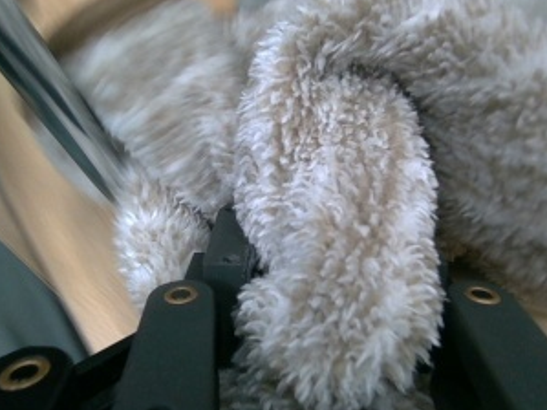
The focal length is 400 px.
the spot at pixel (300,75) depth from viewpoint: 3.1 inches
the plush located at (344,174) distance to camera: 3.0 inches
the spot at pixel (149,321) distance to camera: 2.5 inches
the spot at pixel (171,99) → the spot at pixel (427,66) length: 2.3 inches
